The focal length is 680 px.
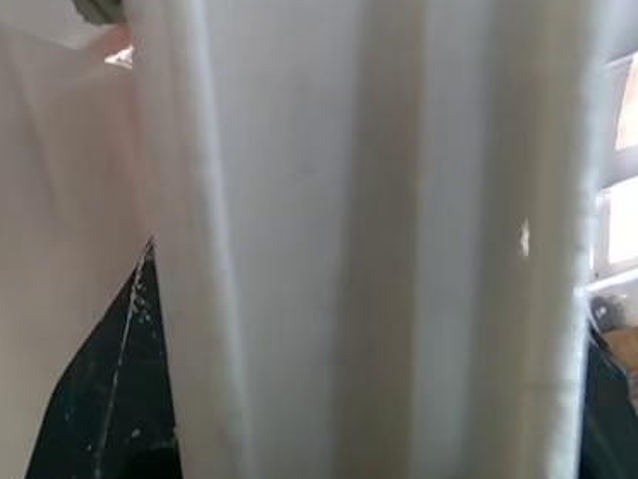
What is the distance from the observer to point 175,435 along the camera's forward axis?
0.203 feet

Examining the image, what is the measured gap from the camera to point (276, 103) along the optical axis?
0.057 m

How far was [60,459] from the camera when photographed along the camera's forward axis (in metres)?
0.061

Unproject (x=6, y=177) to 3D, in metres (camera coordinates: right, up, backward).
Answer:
(-0.128, 0.025, -0.264)

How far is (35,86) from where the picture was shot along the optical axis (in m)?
0.307

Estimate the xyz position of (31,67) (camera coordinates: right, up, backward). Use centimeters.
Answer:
(-13.8, 8.3, -30.9)

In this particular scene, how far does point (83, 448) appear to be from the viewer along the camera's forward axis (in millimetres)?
61

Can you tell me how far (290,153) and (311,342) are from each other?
0.017m

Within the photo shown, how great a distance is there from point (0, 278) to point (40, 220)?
0.042 m

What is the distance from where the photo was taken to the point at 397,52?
0.058 m

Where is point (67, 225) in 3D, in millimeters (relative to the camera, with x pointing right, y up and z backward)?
(-114, 6, -299)

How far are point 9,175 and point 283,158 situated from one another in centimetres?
24.3

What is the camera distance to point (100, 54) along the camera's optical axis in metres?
0.392

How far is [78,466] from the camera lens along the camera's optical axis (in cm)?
6.0

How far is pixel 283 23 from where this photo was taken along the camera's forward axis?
0.056 m

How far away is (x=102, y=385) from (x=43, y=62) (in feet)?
0.984
